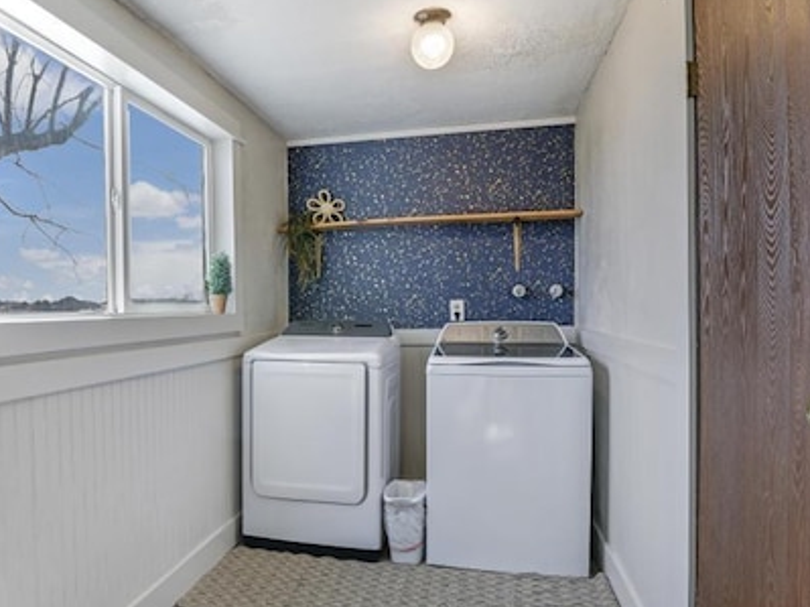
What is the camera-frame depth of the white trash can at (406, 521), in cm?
249.2
